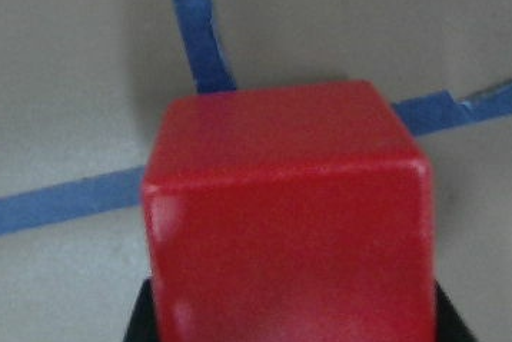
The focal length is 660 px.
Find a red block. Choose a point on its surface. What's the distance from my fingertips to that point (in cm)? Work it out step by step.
Where the fingertips would meet: at (288, 314), depth ≈ 16.0 cm
Red block: at (288, 198), depth ≈ 11.4 cm
Forward = object depth - fingertip depth = 11.4 - 16.0 = -4.6 cm
Right of the fingertips ≈ -0.4 cm
Down from the fingertips ≈ -3.7 cm
Distance = √(forward² + right² + down²) = √((-4.6)² + (-0.4)² + (-3.7)²) = 5.9 cm
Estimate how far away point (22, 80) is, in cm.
16.5
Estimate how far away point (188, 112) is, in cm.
14.7
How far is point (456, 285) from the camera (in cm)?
17.4
